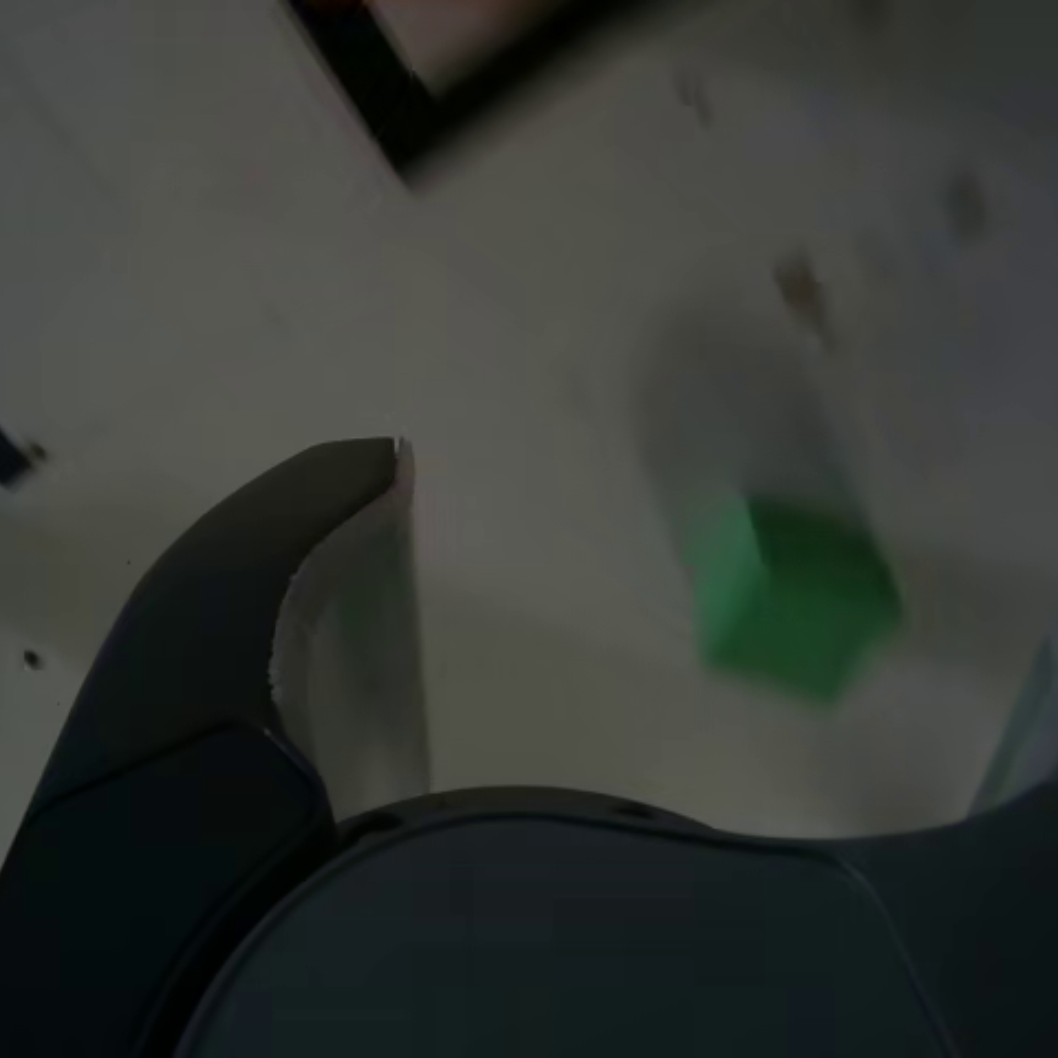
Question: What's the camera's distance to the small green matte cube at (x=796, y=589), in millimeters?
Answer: approximately 224 millimeters

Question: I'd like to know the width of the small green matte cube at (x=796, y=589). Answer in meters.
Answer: approximately 0.061 meters

